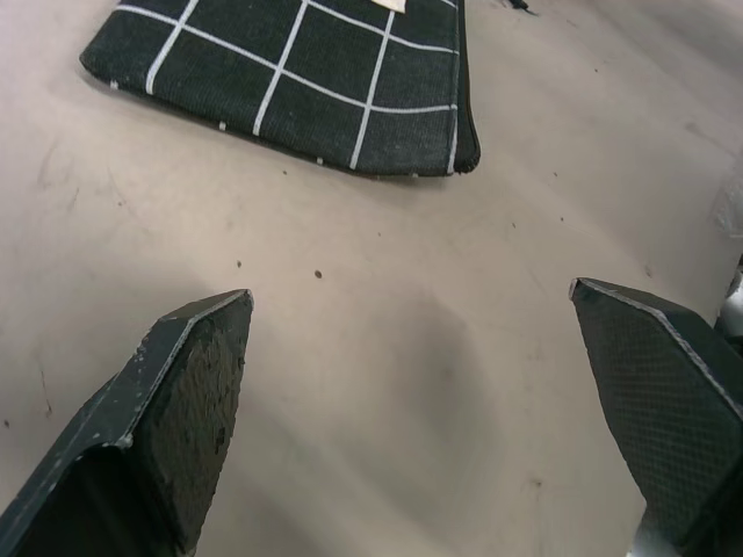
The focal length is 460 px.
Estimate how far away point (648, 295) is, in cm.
8.5
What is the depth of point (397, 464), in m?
0.113
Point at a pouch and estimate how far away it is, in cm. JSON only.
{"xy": [302, 81], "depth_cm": 15.1}
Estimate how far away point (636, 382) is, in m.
0.074
